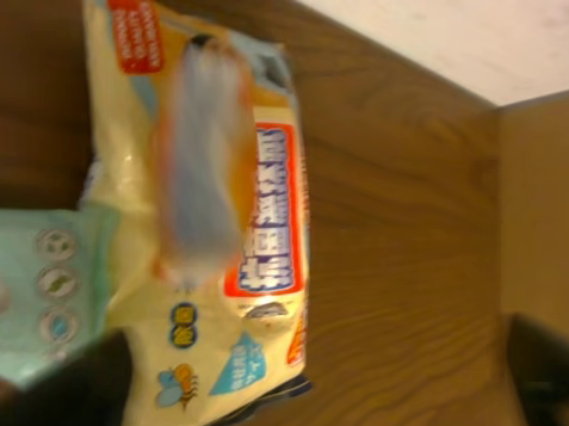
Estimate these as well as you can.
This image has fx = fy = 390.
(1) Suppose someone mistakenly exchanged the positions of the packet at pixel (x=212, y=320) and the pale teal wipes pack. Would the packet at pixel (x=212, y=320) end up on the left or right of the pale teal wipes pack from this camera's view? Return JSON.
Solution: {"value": "left"}
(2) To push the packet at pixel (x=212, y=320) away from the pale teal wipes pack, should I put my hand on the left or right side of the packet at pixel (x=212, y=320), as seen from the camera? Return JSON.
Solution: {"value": "left"}
